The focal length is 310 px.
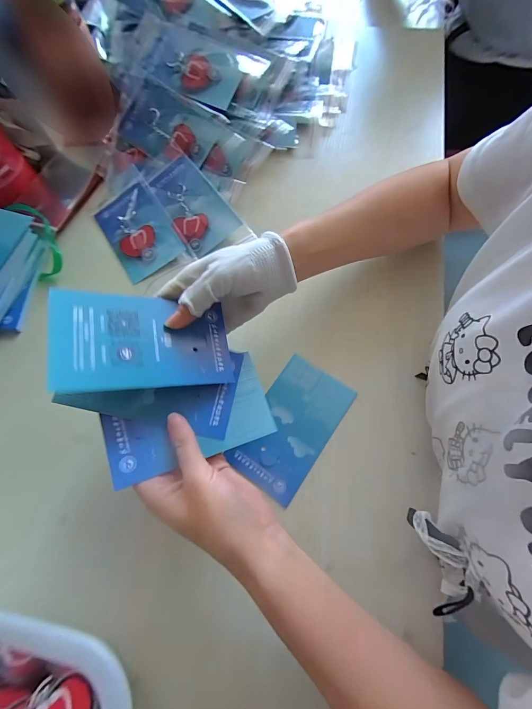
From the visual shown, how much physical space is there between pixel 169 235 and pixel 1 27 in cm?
29.2

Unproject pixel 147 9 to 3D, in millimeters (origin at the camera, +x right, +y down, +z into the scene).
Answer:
(-173, -503, 455)

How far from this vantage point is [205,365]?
26.5 cm

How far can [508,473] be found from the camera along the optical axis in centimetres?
17.8

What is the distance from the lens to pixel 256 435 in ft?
0.896

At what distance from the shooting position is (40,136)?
17.80 inches

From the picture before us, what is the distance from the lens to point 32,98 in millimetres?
422

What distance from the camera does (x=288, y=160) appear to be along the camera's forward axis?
1.473ft

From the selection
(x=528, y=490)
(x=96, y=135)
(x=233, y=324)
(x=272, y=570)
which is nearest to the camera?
(x=528, y=490)

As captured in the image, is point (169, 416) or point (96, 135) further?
point (96, 135)

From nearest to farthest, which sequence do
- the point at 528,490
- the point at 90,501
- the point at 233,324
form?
the point at 528,490 < the point at 233,324 < the point at 90,501

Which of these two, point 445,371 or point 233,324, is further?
point 233,324

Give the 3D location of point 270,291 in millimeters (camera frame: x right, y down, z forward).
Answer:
(4, -57, 285)

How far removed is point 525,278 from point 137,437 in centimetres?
29.1

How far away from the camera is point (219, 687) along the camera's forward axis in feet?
0.971

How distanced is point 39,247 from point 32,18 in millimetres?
259

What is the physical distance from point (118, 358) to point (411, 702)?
297mm

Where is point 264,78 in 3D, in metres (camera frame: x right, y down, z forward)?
(-0.002, -0.381, 0.431)

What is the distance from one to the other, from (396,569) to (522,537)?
0.135 meters

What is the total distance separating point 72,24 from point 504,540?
0.676 m

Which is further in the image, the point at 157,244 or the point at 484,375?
the point at 157,244

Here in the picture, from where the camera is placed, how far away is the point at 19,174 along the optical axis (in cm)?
43.8

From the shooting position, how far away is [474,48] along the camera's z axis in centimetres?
72.9
